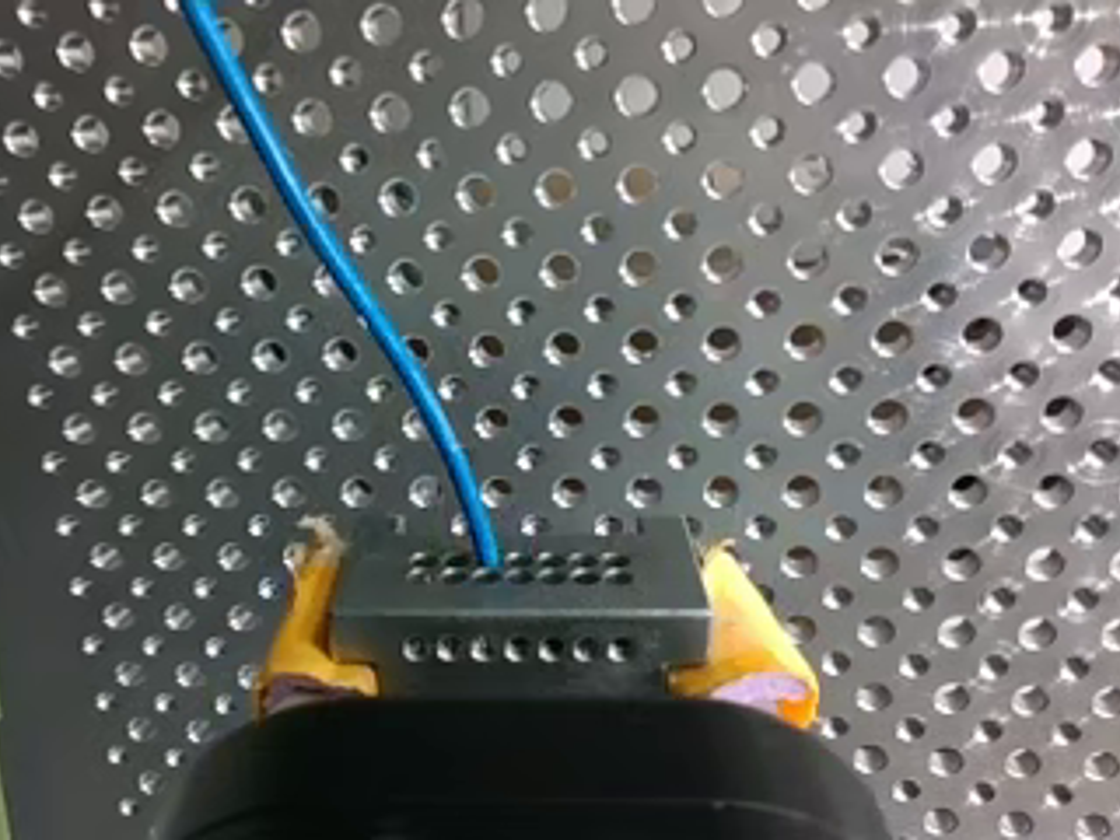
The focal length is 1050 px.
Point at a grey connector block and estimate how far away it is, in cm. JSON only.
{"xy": [572, 621], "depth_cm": 11.7}
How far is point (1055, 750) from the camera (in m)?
0.29
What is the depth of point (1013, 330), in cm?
25.2
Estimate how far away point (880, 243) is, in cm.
25.0
